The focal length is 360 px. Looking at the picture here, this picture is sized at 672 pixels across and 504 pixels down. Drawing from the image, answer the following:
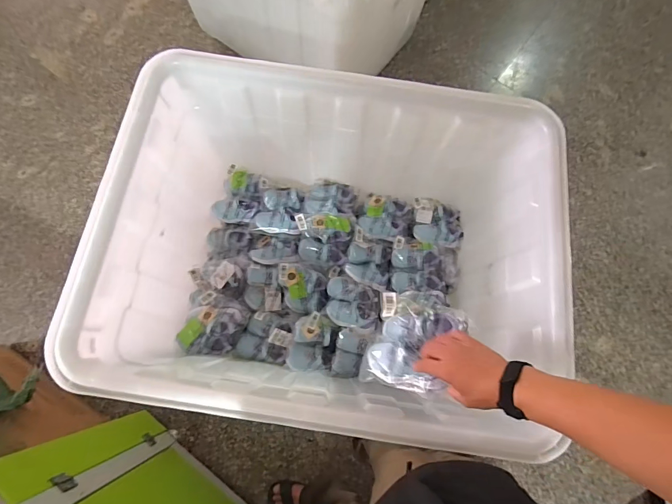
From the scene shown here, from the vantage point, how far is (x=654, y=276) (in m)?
1.41

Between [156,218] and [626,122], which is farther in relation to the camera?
[626,122]

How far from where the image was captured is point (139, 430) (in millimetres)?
1081

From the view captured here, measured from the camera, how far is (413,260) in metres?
1.10

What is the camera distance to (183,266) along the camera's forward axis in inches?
41.52

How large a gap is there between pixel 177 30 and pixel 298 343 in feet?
4.98

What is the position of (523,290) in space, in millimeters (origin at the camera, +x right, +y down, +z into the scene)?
(406, 83, 780)

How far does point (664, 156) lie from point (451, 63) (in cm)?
95.7

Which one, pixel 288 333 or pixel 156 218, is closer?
pixel 156 218

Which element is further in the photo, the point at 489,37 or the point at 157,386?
the point at 489,37

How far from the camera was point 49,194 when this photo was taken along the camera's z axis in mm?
1456

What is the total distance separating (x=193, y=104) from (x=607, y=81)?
173.7 centimetres

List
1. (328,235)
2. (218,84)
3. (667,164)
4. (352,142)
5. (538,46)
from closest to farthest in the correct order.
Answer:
(218,84), (352,142), (328,235), (667,164), (538,46)

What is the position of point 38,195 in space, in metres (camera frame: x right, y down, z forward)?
(-1.185, -0.226, 1.438)

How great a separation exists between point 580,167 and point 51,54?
7.702ft

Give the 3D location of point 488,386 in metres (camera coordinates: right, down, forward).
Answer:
(0.206, 0.181, 0.486)

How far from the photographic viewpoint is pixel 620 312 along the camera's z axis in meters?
1.36

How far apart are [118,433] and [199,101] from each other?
3.071 feet

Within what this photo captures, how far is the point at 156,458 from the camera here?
3.190 ft

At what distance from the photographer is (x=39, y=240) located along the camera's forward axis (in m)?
1.42

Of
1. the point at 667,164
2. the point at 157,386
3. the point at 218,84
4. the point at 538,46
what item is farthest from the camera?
the point at 538,46

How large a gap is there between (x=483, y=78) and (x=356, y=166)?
0.93 metres

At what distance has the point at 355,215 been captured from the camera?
121.0cm
